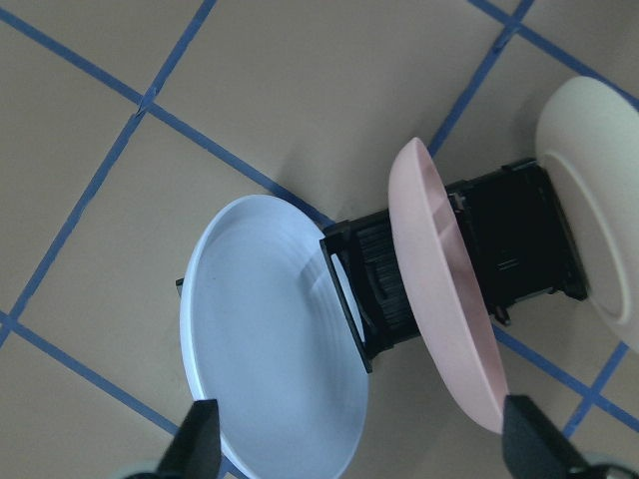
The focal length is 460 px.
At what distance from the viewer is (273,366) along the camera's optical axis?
1.067 feet

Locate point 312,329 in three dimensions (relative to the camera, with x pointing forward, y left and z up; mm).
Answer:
(363, 8, -69)

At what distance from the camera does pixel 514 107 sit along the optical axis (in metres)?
0.412

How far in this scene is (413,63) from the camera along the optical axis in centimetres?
41.1

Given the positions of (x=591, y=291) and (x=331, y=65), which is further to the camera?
(x=331, y=65)

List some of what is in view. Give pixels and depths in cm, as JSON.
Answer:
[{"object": "pink plate", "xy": [439, 299], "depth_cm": 24.1}, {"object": "blue plate", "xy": [270, 339], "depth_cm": 33.1}]

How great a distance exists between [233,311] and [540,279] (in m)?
0.249

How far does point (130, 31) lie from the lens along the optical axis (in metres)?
0.413

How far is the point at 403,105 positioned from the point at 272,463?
1.005 feet

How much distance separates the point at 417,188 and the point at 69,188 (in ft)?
1.078

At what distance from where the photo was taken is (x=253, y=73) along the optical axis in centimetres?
41.3

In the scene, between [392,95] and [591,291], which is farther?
[392,95]

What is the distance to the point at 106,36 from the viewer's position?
0.414 meters

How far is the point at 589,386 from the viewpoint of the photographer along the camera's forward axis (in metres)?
0.421

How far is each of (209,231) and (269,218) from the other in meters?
0.069

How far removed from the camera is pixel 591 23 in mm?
407

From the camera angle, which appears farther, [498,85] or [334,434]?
[498,85]

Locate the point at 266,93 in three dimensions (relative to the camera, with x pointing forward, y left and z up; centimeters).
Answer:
(41.4, 5.0, 13.2)
